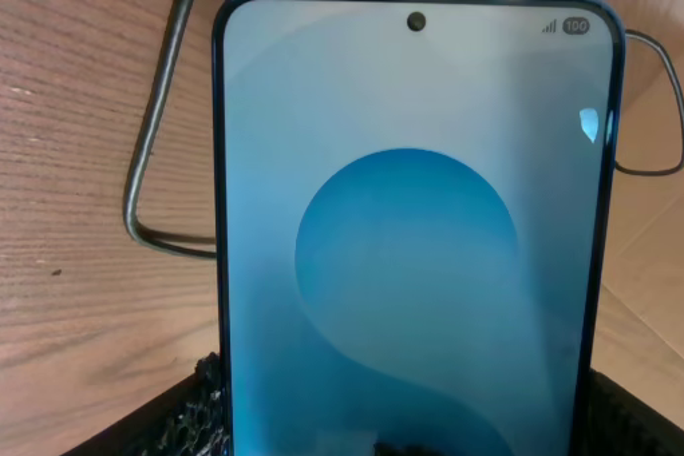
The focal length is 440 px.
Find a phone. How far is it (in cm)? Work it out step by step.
Location: (418, 115)
Edges: (218, 240), (603, 240)
Size in the image = 603 - 218 = 385 px
Physical size ≈ 7.5 cm
Distance = focal length * physical size / size in the image = 440 * 7.5 / 385 = 8.6 cm
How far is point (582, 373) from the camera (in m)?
0.09
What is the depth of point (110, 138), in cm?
15.1
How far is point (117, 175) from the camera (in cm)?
16.4
